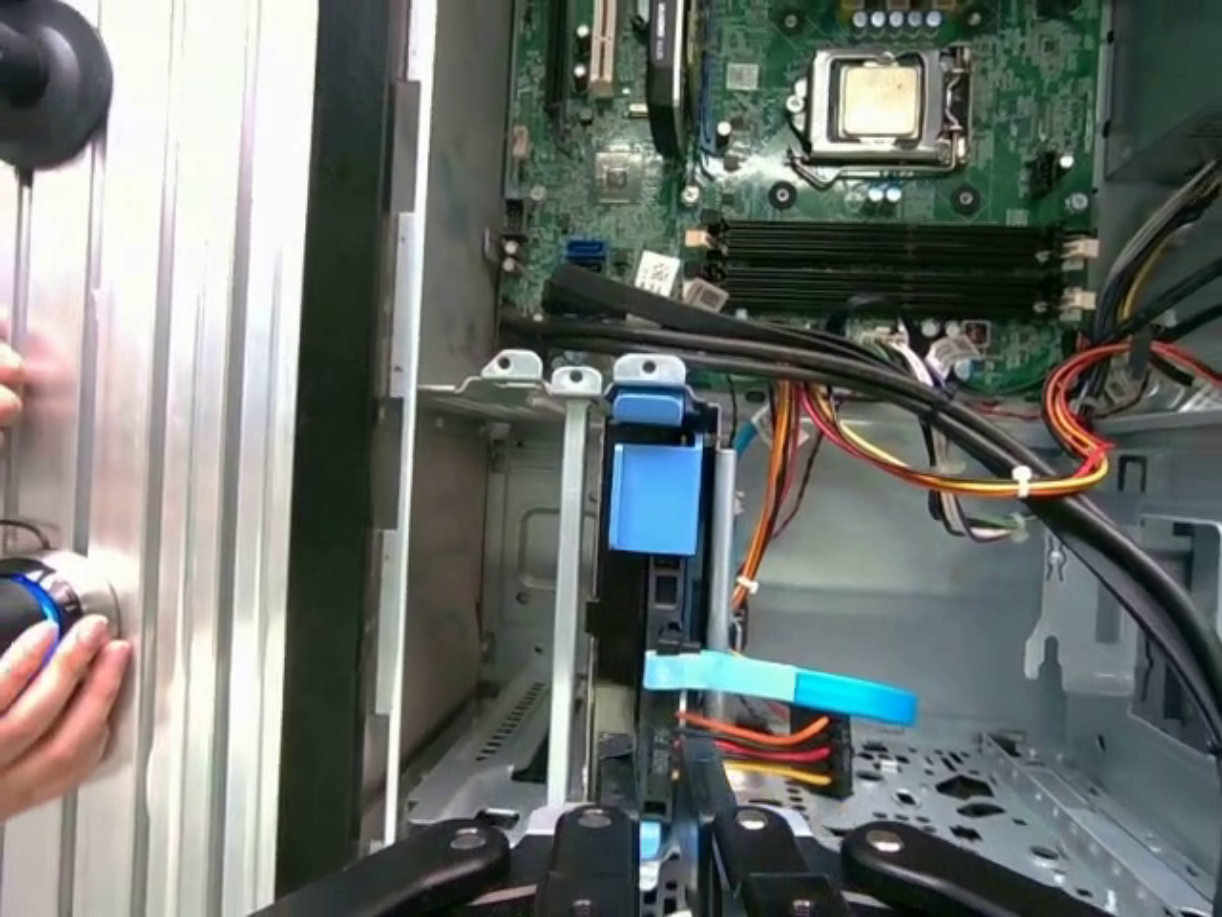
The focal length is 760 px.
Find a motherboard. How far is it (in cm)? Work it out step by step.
Pixel: (860, 167)
Opposite edges: (507, 178), (1091, 199)
Span in the image = sqrt((1091 - 507)^2 + (199 - 178)^2) = 584 px
True span ≈ 24.5 cm
Distance from the camera = focal length * true span / span in the image = 760 * 24.5 / 584 = 31.9 cm
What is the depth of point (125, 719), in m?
0.368
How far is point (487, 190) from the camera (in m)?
0.313
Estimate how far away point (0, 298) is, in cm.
38.2
